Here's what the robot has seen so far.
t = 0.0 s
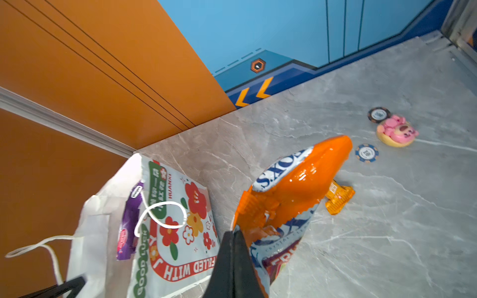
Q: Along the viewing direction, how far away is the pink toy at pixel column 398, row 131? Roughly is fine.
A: About 0.33 m
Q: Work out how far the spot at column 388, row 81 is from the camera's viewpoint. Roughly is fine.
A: About 0.41 m
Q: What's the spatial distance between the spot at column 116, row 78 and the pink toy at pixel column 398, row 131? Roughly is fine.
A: About 0.73 m
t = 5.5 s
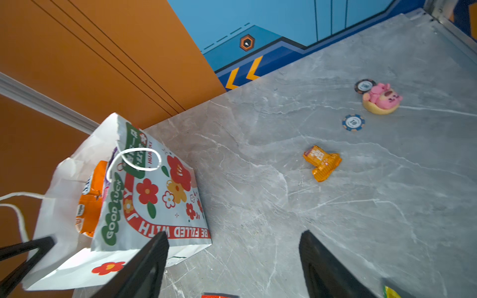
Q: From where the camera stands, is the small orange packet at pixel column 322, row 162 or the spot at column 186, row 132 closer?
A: The small orange packet at pixel column 322, row 162
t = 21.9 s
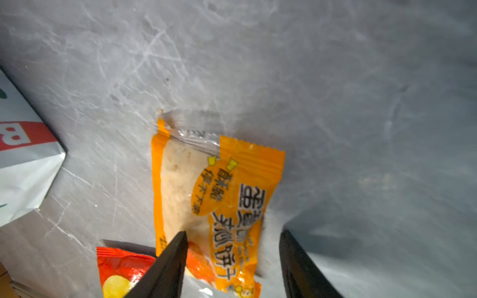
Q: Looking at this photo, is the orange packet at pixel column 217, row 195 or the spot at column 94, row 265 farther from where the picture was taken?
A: The spot at column 94, row 265
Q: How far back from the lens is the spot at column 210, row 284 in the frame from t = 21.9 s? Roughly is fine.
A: About 0.10 m
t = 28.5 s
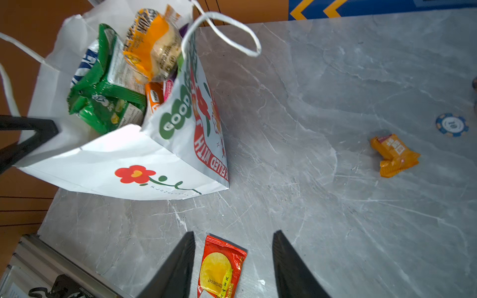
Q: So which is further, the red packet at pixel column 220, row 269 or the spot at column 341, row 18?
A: The spot at column 341, row 18
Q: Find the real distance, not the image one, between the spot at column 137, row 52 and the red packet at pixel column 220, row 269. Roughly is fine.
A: About 0.34 m
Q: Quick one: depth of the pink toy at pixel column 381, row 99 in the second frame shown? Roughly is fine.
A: About 0.33 m
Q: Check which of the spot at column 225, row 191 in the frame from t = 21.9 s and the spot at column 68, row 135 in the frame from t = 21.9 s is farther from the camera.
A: The spot at column 68, row 135 in the frame from t = 21.9 s
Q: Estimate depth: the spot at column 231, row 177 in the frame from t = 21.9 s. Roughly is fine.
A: About 0.08 m
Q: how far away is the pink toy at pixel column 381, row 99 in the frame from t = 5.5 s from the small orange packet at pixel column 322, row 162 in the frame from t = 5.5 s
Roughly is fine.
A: About 0.17 m
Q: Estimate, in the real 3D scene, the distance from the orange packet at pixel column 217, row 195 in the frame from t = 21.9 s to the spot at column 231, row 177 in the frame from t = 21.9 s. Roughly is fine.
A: About 0.01 m
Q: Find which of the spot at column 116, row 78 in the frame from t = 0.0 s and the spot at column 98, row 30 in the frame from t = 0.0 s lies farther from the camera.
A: The spot at column 116, row 78 in the frame from t = 0.0 s
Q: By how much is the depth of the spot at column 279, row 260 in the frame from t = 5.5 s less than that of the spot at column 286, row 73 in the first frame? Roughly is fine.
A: 0.20 m
